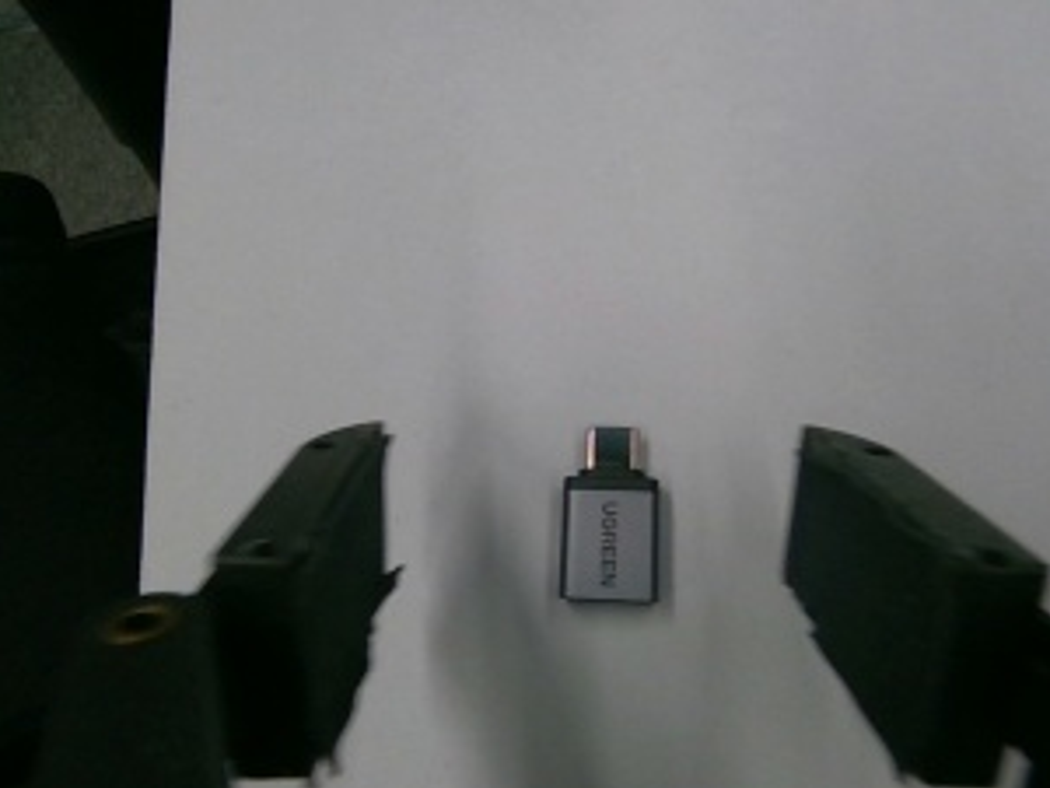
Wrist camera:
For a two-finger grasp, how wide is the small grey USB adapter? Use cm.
1.3 cm
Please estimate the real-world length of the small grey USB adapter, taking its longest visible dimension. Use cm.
2.6 cm
